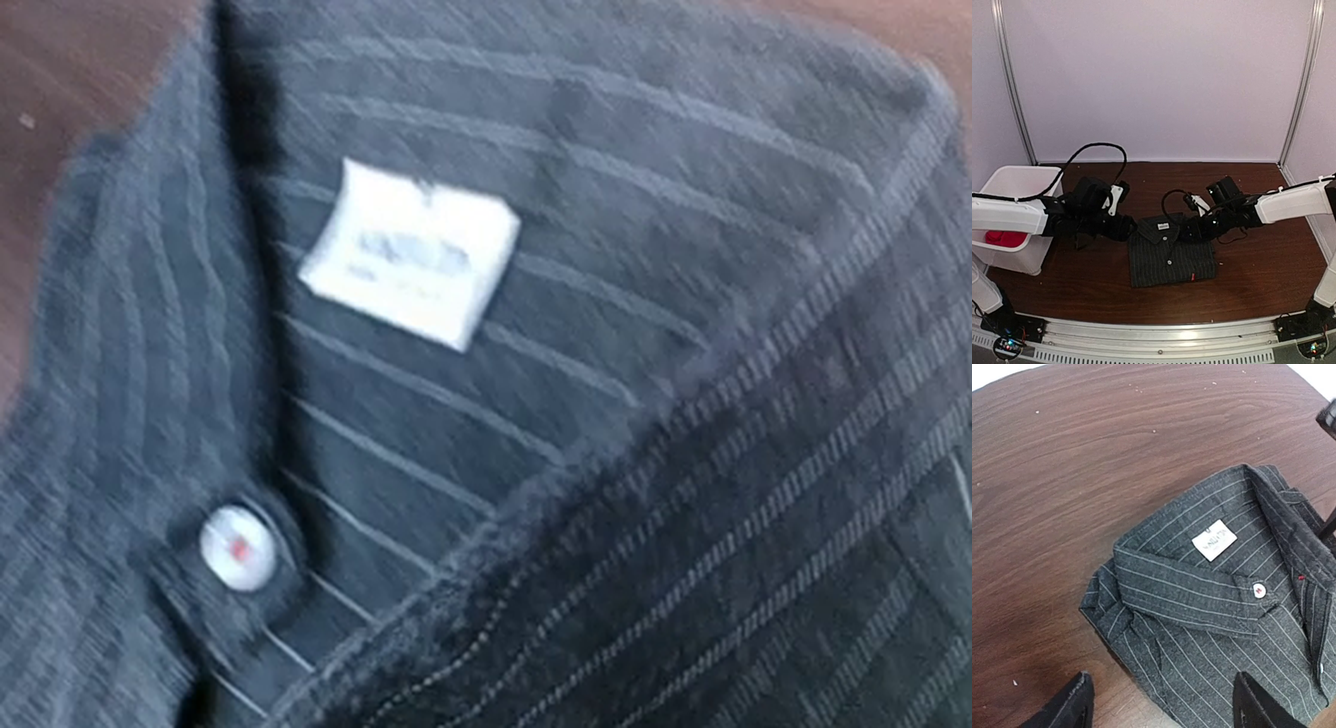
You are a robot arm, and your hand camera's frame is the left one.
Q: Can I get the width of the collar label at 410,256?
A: 2.2 cm
